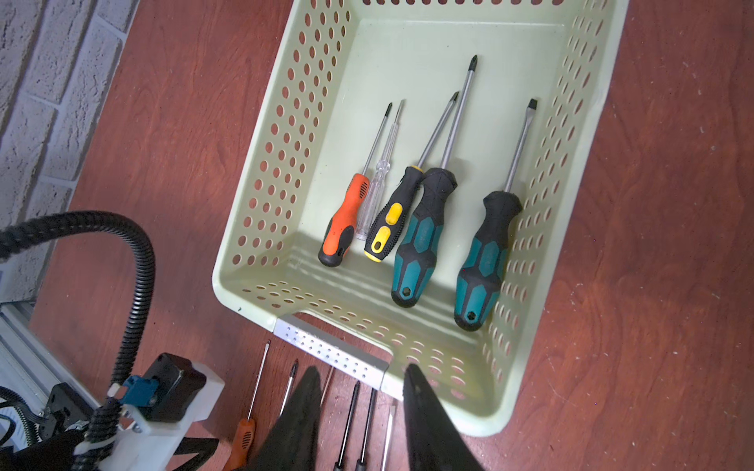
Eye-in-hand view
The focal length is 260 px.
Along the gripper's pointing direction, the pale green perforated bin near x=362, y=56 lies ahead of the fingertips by 10.2 in.
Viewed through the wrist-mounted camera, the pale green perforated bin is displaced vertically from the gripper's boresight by 4.7 in up.
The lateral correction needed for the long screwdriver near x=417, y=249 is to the right.
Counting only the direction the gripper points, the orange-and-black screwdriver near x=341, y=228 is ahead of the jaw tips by 5.9 in.
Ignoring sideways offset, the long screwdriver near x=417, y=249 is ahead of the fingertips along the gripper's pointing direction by 4.6 in.
